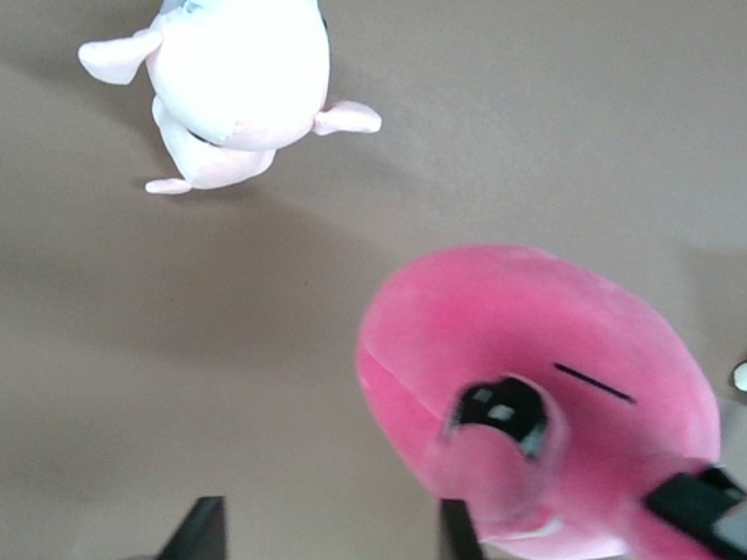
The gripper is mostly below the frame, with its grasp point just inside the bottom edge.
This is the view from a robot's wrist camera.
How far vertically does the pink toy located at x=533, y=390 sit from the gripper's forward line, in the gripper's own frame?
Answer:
up 2.0 centimetres
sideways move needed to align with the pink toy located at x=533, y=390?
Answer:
right 9.3 centimetres
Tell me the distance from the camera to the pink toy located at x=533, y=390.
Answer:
28.9 centimetres
